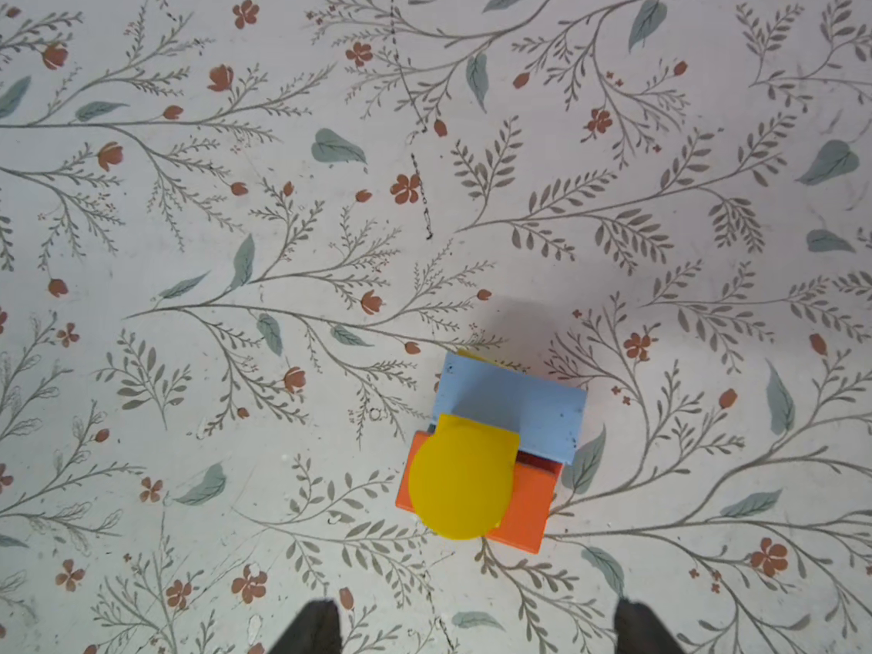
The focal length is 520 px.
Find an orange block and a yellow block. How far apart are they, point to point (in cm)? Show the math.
Orange block: pixel (536, 474), depth ≈ 20.5 cm
Yellow block: pixel (464, 461), depth ≈ 14.7 cm
Gap in the image plane ≈ 3.3 cm
Depth gap = 20.5 - 14.7 = 5.8 cm
Total distance = √(gap in the image plane² + depth gap²) = √(3.3² + 5.8²) = 6.7 cm
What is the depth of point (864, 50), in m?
0.27
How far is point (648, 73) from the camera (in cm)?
27.7
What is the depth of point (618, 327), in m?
0.26
